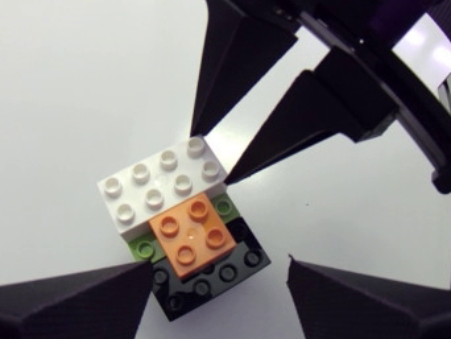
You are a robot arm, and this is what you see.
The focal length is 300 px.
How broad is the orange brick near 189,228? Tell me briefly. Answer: A grasp on the orange brick near 189,228 requires a jaw opening of about 31 mm.
